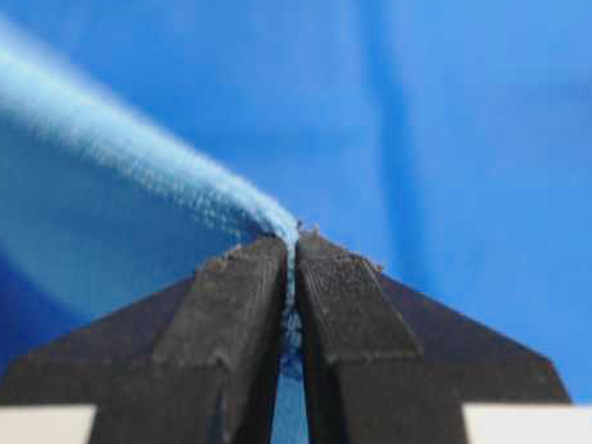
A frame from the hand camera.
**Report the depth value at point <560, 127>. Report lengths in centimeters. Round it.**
39

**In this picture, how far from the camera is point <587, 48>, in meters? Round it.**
0.40

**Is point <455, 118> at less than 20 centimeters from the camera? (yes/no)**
no

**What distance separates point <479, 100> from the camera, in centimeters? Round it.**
39

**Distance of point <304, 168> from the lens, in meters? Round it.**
0.38

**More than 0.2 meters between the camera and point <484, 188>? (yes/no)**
yes

